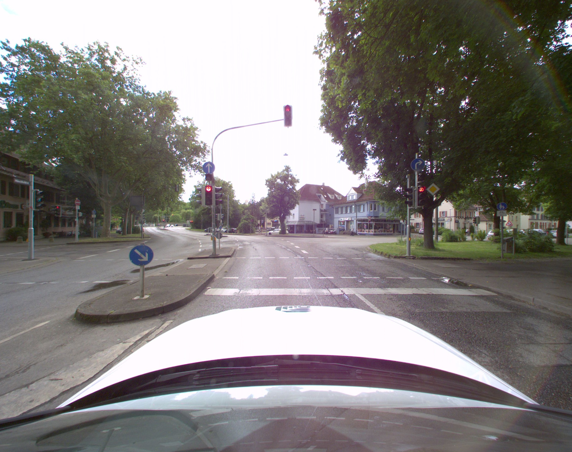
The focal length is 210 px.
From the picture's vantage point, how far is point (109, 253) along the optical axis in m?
13.4

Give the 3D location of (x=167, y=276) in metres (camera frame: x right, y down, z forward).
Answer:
(-3.36, 1.41, 5.86)

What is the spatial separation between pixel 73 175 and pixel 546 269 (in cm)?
4326

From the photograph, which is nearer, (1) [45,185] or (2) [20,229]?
(2) [20,229]

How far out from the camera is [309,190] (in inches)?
2427

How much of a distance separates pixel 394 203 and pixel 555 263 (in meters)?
8.77

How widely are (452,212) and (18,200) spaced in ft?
236

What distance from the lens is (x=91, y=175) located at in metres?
22.5

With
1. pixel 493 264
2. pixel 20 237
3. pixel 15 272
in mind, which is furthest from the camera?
pixel 20 237

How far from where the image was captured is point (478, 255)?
11.6 m

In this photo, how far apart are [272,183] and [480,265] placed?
101 feet

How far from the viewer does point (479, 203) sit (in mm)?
24230

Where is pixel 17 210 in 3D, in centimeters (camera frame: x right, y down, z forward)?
(-2849, -143, 2240)

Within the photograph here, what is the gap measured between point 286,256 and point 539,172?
18.1m

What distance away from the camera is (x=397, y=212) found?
1454 cm

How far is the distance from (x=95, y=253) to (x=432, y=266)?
18.6 metres

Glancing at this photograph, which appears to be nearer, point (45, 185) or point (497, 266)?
point (497, 266)

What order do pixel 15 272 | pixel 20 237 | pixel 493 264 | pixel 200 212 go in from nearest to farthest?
pixel 15 272, pixel 493 264, pixel 20 237, pixel 200 212

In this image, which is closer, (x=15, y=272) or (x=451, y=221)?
(x=15, y=272)

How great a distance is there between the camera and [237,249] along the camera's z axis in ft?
47.2

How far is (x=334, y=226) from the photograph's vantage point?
54548 mm

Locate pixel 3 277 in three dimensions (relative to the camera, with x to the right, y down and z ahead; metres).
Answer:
(-8.88, 1.63, 6.64)

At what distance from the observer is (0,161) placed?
21.3m
